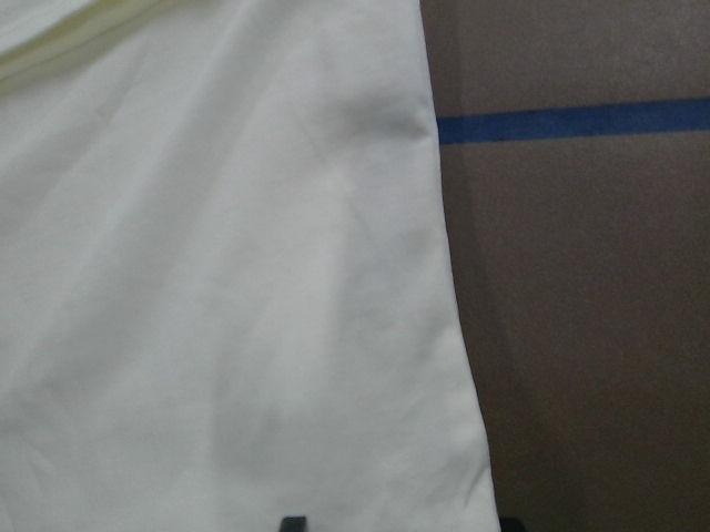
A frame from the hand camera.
the spot at (174, 163) camera range: 20.8 centimeters
farther from lens, the spot at (434, 109) or the spot at (46, 277): The spot at (46, 277)
the spot at (195, 108) or the spot at (689, 277) farther away: The spot at (195, 108)
depth of the spot at (306, 62): 19.0 centimeters
the spot at (133, 433) depth value: 18.9 centimeters
the spot at (195, 108) ↔ the spot at (434, 109) distance: 9.8 centimeters
